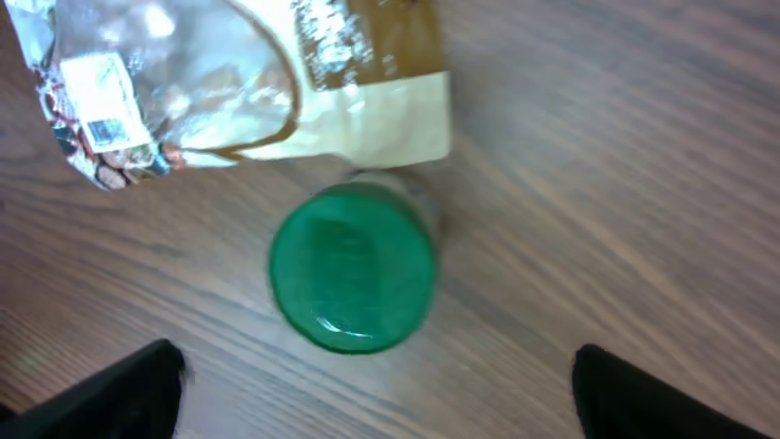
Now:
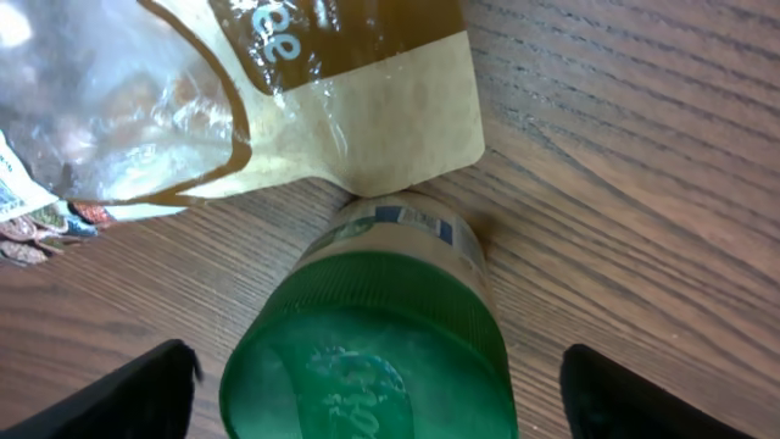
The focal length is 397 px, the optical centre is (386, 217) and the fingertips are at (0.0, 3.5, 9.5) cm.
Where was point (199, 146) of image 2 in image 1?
[260, 119]
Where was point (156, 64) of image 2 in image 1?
[246, 61]
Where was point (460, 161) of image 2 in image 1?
[432, 154]
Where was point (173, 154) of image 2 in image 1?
[241, 122]
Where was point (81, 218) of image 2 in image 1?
[163, 158]
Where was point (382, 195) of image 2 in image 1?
[378, 169]
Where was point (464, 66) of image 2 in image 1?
[442, 93]
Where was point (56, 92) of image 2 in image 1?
[176, 68]
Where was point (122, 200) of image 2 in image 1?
[196, 149]
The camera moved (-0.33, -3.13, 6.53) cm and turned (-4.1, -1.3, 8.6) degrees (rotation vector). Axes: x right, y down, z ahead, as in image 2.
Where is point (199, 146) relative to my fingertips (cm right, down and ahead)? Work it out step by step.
Match in image 1: (260, 119)
Lens distortion: small
With the camera's turn undone = (260, 119) rotated by (4.1, 1.3, -8.6) degrees = (252, 109)
Shift in x = 252 - 199 = 53 px
Pixels from centre = 252 - 386 = -134 px
Depth = (focal length * move right - pixels from centre * move ahead) / shift = (397 * (-0.33) - (-134) * 6.53) / 53 = (-131.01 - (-875.02)) / 53 = 744.01 / 53 = 14.0 cm
Right of the camera = (x - centre x) * depth / focal length = (199 - 386) * 14.0 / 397 = -6.6 cm
Down from the camera = (y - centre y) * depth / focal length = (146 - 217) * 14.0 / 397 = -2.5 cm
Offset = (right, down, depth) - fingertips = (-6.6, -2.5, 14.0) - (0.0, 3.5, 9.5) = (-6.6, -6.0, 4.5) cm
Between the fingers? no
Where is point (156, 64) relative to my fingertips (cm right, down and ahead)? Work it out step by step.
Match in image 1: (246, 61)
Lens distortion: small
With the camera's turn undone = (246, 61) rotated by (4.1, 1.3, -8.6) degrees = (228, 52)
Shift in x = 228 - 156 = 72 px
Pixels from centre = 228 - 386 = -158 px
Depth = (focal length * move right - pixels from centre * move ahead) / shift = (397 * (-0.33) - (-158) * 6.53) / 72 = (-131.01 - (-1031.74)) / 72 = 900.73 / 72 = 12.5 cm
Right of the camera = (x - centre x) * depth / focal length = (156 - 386) * 12.5 / 397 = -7.2 cm
Down from the camera = (y - centre y) * depth / focal length = (64 - 217) * 12.5 / 397 = -4.8 cm
Offset = (right, down, depth) - fingertips = (-7.2, -4.8, 12.5) - (0.0, 3.5, 9.5) = (-7.2, -8.3, 3.0) cm
Between the fingers? no
